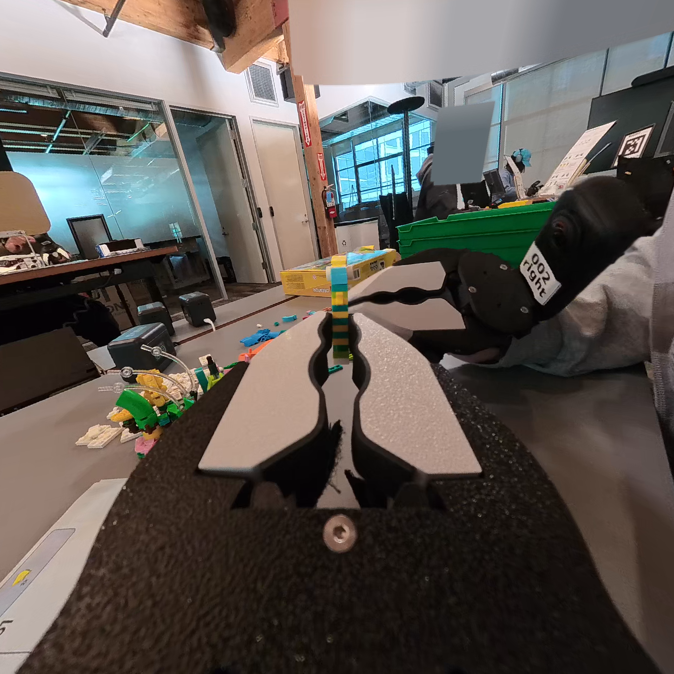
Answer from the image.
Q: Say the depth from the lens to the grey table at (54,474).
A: Roughly 24.0 cm from the viewpoint.
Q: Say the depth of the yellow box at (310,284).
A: Roughly 66.6 cm from the viewpoint.
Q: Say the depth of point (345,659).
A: Roughly 3.7 cm from the viewpoint.
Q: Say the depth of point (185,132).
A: Roughly 379.4 cm from the viewpoint.
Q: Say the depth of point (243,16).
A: Roughly 330.8 cm from the viewpoint.
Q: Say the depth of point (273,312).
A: Roughly 60.3 cm from the viewpoint.
